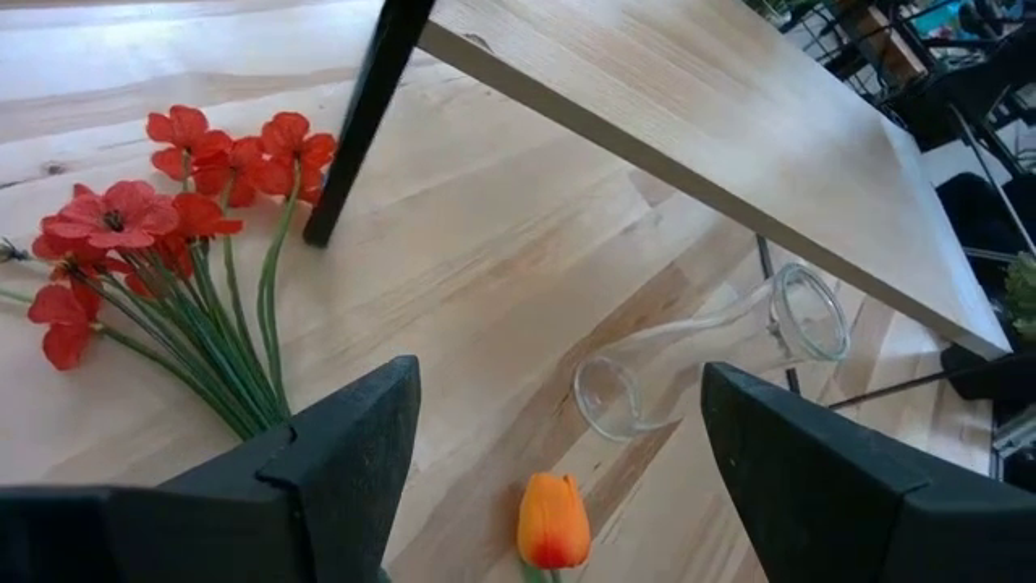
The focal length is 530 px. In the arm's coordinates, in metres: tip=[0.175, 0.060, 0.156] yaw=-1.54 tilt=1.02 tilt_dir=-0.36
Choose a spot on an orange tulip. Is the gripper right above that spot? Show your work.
Orange tulip: pixel (552, 519)
Where the gripper would land: (348, 513)
Gap right in the image ≈ 0.090 m
Gap up in the image ≈ 0.000 m
Image right, in the arm's axes = (cos(yaw), sin(yaw)) = (cos(-1.54), sin(-1.54)) = (0.031, -1.000)
Image up, in the arm's axes = (-sin(yaw), cos(yaw)) = (1.000, 0.031)
Move = gap right × image right + gap up × image up = 0.090 × (0.031, -1.000) + 0.000 × (1.000, 0.031) = (0.003, -0.090) m
New position = tip + move = (0.175, 0.060) + (0.003, -0.090) = (0.178, -0.030) m
Distance to move = √(0.003² + (-0.090)²) = 0.090 m
Lined up (within 0.02 m)? 0.090 ≥ 0.02, so no
